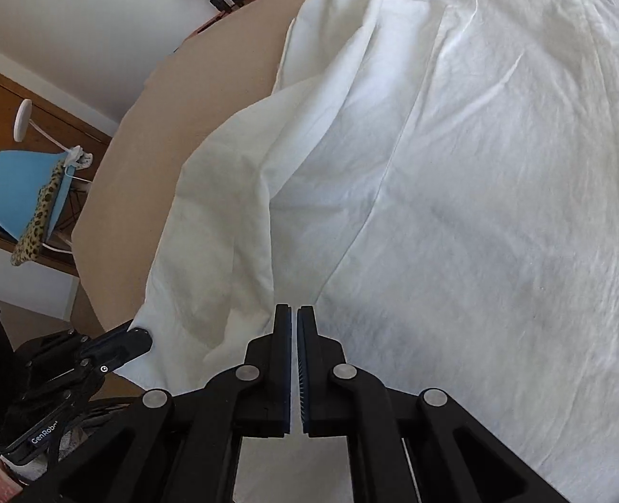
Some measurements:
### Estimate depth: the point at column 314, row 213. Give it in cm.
Estimated at 15.2 cm.

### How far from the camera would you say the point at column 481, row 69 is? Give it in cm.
It's roughly 12.0 cm from the lens.

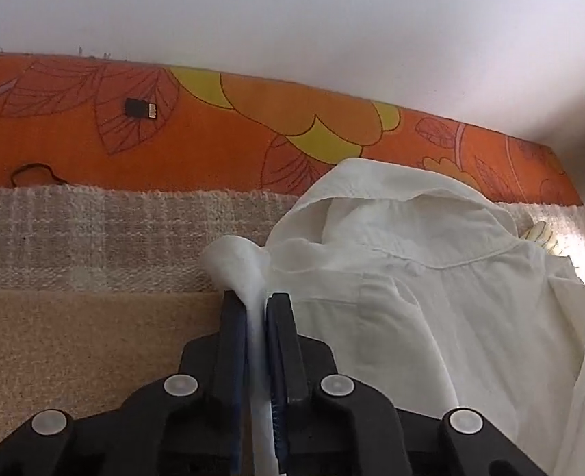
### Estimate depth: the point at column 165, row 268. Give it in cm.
Estimated at 13.6 cm.

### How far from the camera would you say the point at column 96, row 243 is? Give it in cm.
It's roughly 12.7 cm from the lens.

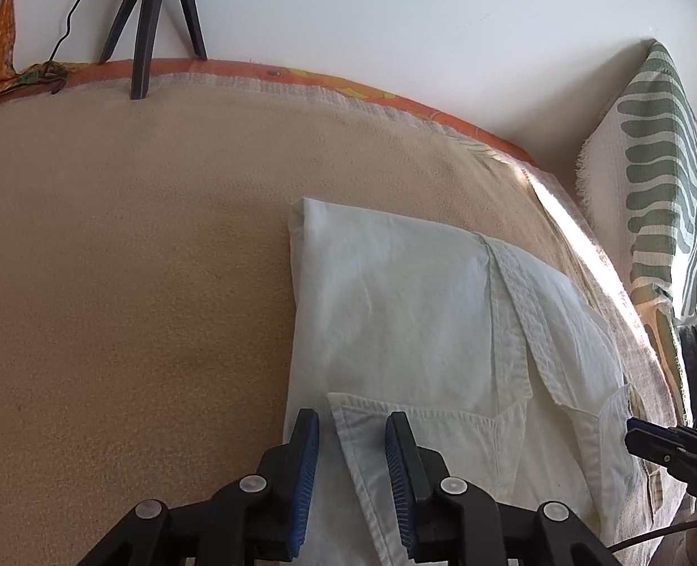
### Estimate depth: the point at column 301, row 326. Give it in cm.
Estimated at 13.1 cm.

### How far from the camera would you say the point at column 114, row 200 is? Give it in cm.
It's roughly 16.5 cm from the lens.

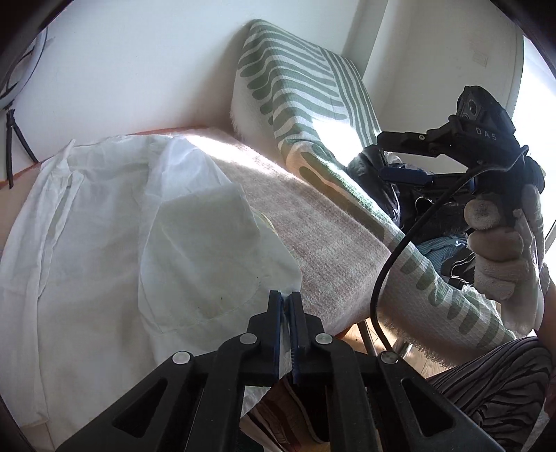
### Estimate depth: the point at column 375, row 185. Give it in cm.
Estimated at 41.0 cm.

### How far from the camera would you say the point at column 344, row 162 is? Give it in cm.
It's roughly 61.8 cm from the lens.

